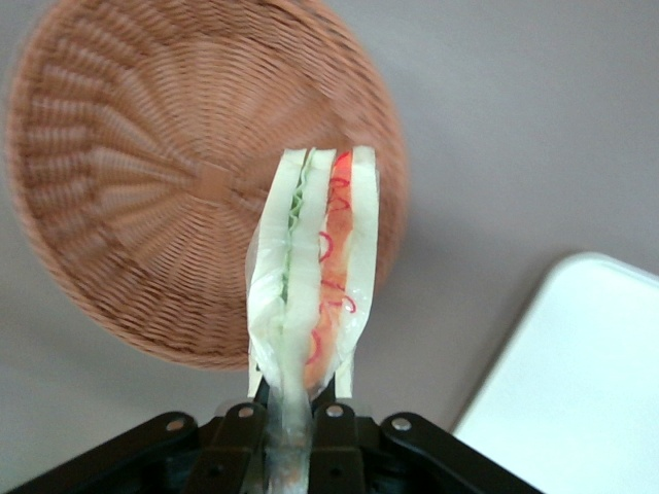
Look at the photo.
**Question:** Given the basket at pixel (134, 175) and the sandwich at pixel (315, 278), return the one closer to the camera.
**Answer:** The sandwich

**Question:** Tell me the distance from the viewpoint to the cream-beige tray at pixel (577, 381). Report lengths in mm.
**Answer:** 359mm

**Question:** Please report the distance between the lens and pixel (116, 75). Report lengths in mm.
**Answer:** 305mm

